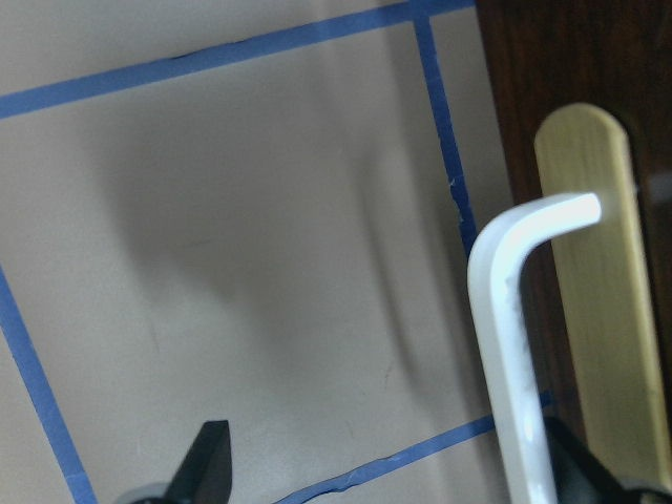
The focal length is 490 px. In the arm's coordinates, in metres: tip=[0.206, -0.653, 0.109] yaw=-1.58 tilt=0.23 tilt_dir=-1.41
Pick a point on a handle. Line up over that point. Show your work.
Handle: at (503, 347)
Going straight down, the gripper lands at: (316, 343)
Error right in the image ≈ 0.035 m
Error up in the image ≈ 0.029 m
Image right, in the arm's axes = (cos(yaw), sin(yaw)) = (cos(-1.58), sin(-1.58)) = (-0.009, -1.000)
Image up, in the arm's axes = (-sin(yaw), cos(yaw)) = (1.000, -0.009)
Move = error right × image right + error up × image up = 0.035 × (-0.009, -1.000) + 0.029 × (1.000, -0.009) = (0.029, -0.035) m
New position = tip + move = (0.206, -0.653) + (0.029, -0.035) = (0.235, -0.688) m
Distance to move = √(0.029² + (-0.035)²) = 0.045 m
Lined up to begin with (within 0.02 m)? 0.045 ≥ 0.02, so no
